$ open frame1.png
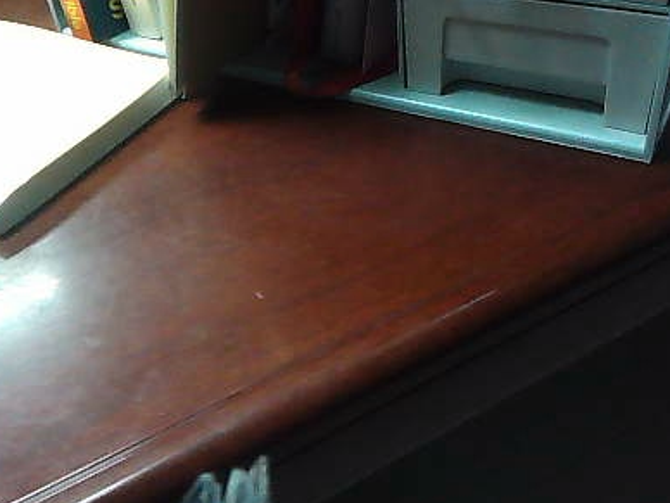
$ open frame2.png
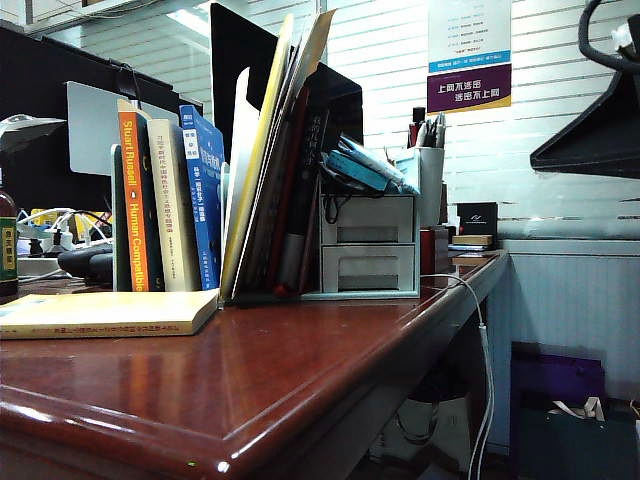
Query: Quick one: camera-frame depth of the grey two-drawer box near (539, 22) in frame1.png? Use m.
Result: ~0.341 m
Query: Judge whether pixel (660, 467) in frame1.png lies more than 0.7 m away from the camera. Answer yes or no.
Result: yes
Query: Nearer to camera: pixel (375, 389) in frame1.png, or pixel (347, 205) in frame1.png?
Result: pixel (375, 389) in frame1.png
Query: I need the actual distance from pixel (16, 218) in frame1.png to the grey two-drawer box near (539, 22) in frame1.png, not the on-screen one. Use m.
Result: ~0.251 m
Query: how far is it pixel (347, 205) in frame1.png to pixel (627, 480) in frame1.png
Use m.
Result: ~0.803 m
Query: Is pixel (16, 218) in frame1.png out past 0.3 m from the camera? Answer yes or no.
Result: yes
